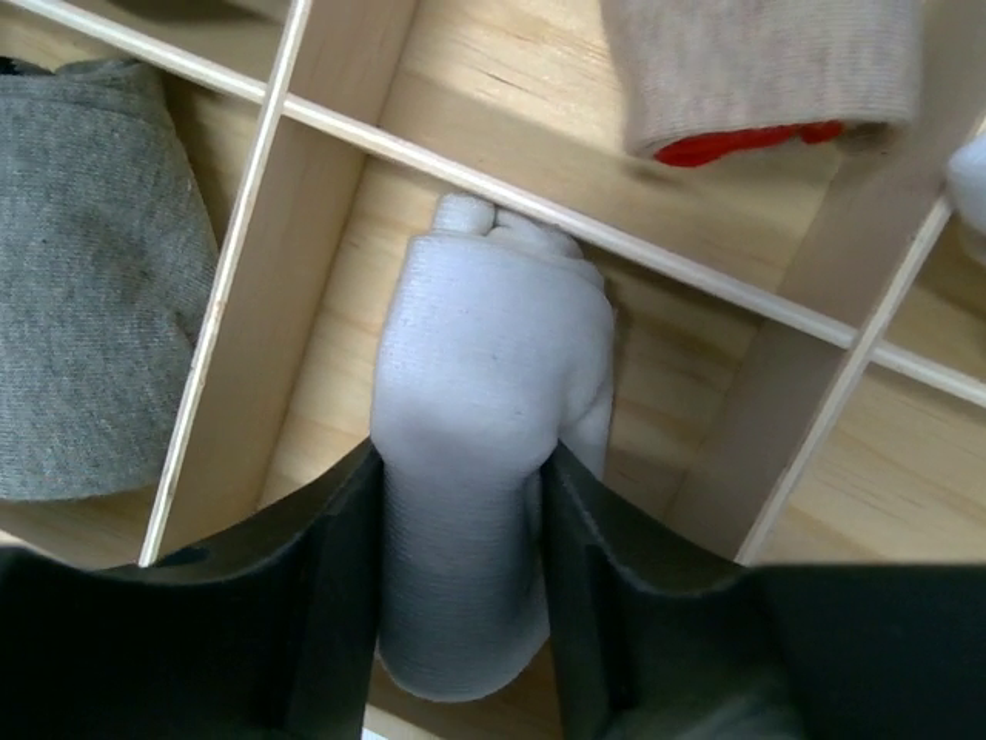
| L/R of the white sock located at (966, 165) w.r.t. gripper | Right |
